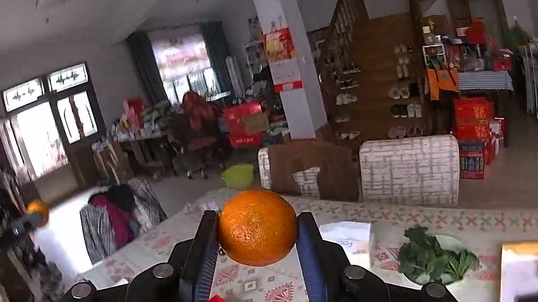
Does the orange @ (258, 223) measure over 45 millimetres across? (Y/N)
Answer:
N
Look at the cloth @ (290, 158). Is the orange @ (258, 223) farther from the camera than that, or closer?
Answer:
Closer
